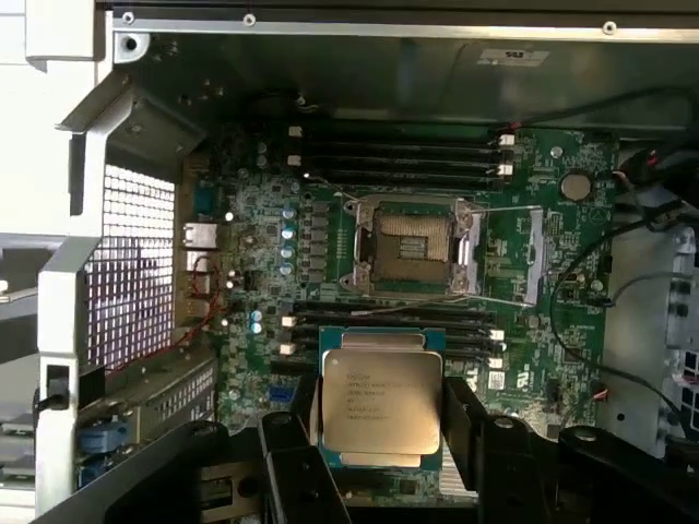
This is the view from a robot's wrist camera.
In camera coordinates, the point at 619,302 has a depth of 32.5 centimetres.
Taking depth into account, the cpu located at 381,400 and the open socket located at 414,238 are 19.4 centimetres apart.
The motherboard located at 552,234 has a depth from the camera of 31.4 centimetres.
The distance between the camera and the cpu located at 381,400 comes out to 13.6 centimetres.
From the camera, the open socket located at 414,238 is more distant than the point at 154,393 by 7.2 centimetres.
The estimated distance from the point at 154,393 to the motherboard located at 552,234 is 28.6 centimetres.
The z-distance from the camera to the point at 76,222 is 19.4 centimetres.
